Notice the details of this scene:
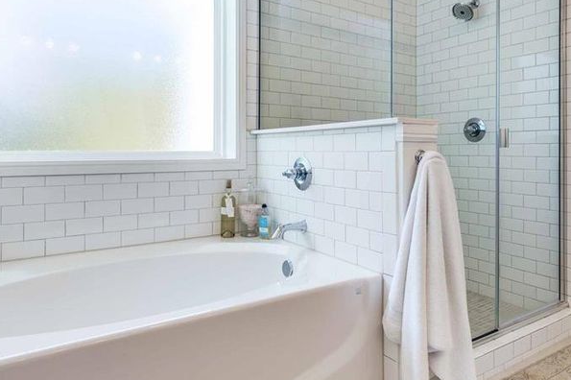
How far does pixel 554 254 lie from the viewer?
2201mm

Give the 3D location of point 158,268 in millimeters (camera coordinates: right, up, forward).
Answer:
(-580, -354, 1946)

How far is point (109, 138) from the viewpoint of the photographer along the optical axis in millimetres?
2107

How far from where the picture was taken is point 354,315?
1.52 m

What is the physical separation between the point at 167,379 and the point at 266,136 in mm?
1415

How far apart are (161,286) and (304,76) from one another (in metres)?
1.38

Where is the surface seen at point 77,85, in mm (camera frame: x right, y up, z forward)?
(-1020, 521, 2015)

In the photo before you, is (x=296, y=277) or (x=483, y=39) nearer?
(x=296, y=277)

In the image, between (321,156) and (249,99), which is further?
(249,99)

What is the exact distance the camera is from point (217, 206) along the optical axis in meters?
2.31

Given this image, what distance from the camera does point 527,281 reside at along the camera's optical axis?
2178 mm

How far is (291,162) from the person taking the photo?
208cm

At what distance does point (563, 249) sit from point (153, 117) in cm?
242

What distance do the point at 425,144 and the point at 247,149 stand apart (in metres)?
1.18

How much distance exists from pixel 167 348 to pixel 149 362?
53 mm

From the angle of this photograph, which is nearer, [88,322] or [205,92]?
[88,322]

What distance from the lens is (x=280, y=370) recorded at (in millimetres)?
1381

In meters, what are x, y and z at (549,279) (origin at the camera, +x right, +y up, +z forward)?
(1.50, -0.51, 2.20)

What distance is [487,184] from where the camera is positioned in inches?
80.6

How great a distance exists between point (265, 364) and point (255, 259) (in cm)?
74

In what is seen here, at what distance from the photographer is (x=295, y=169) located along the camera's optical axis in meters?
2.02
